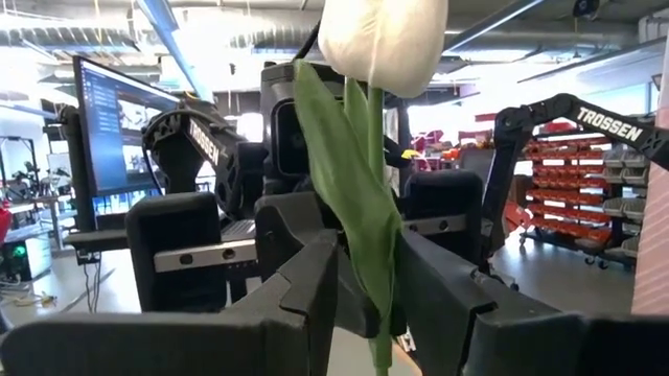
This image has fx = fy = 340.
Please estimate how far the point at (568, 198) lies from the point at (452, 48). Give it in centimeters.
240.0 cm
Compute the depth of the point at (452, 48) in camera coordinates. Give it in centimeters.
447.2 cm or so.
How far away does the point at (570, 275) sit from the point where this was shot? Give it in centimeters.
Roughly 279.1 cm.
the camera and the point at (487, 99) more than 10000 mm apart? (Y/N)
N
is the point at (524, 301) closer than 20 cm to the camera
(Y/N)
Y
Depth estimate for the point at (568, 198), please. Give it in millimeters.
Roughly 3343 mm.
